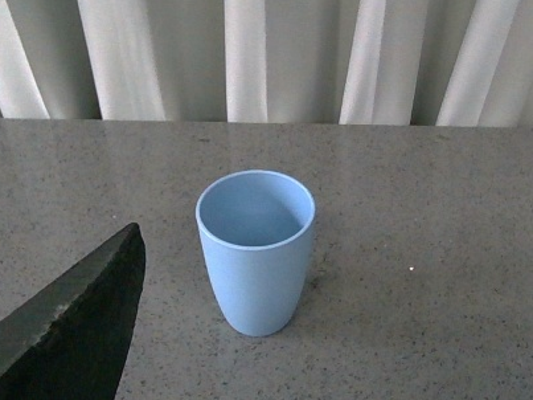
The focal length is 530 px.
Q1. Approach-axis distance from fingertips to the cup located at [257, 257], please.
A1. Looks like 16.0 centimetres.

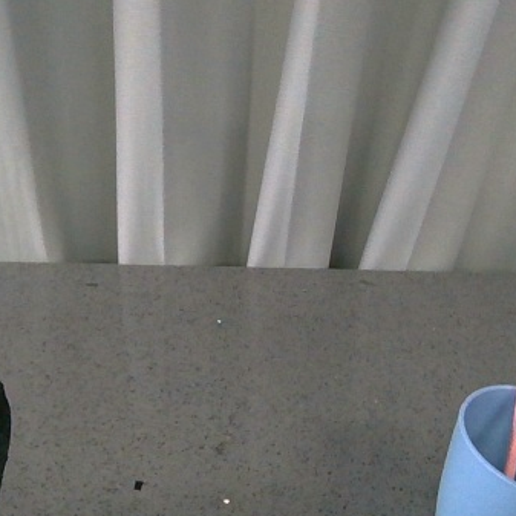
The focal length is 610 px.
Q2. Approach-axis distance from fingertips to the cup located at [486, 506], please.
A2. Looks like 12.7 centimetres.

